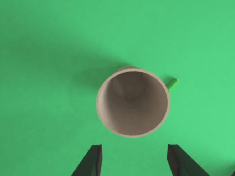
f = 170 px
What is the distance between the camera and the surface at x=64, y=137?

347 mm

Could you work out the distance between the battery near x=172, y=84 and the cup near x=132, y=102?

78 mm

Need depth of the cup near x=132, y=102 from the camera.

298 mm

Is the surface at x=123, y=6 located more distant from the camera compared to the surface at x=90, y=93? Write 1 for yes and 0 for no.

0

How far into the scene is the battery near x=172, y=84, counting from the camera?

301 mm

